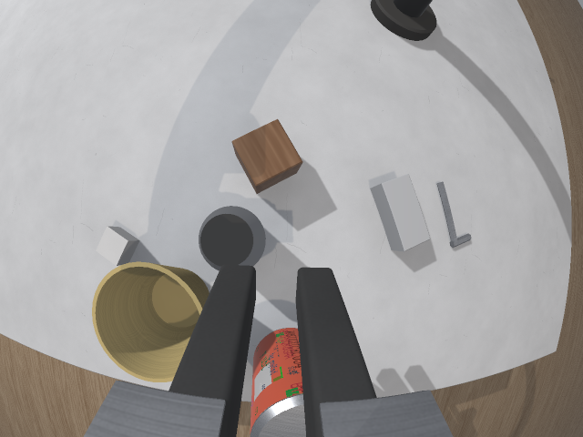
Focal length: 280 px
How far is the hex key at pixel x=449, y=218 to the cube at pixel x=267, y=156? -> 19.7 centimeters
Range to the hex key at pixel x=449, y=218? -> 26.1 centimeters
what depth is the cube at pixel x=267, y=156 at -> 20.9 centimeters
For the cup at pixel x=148, y=317 and the can at pixel x=278, y=387, whose distance to the camera is larger? -> the cup
The surface at x=69, y=114 is how far from the camera? -> 23.0 centimeters
